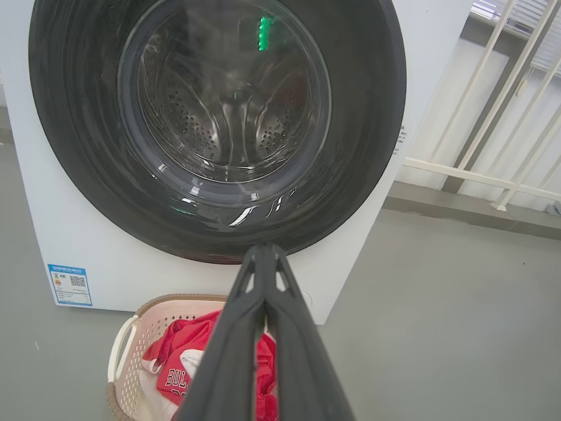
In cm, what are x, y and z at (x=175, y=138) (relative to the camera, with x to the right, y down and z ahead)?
(-17.4, -11.9, 47.5)

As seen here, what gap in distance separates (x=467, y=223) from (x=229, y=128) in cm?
156.2

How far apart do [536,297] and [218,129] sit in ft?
4.341

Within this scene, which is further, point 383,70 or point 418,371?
point 418,371

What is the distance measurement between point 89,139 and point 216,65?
0.679ft

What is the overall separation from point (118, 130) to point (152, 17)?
0.508 feet

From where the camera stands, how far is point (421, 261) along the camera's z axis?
1.101 m

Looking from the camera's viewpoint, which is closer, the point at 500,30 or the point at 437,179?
the point at 500,30

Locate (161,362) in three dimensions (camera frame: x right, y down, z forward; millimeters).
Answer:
(-196, 253, 450)

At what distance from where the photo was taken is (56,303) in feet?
1.849

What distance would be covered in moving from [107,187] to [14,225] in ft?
1.964

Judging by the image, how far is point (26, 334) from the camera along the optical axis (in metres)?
0.521

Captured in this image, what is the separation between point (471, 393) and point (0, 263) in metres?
1.173

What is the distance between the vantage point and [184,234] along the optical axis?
466mm

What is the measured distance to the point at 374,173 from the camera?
0.434 metres

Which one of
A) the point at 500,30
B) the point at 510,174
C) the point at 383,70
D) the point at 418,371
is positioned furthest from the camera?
the point at 510,174

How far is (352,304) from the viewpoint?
0.805m

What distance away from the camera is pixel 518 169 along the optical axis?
63.05 inches

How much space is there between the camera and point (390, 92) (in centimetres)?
37.8

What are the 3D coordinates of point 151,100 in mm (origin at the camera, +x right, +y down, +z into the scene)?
(-197, -168, 437)

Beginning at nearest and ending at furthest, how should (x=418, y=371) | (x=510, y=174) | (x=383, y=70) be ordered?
(x=383, y=70) → (x=418, y=371) → (x=510, y=174)

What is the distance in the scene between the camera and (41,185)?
433 millimetres
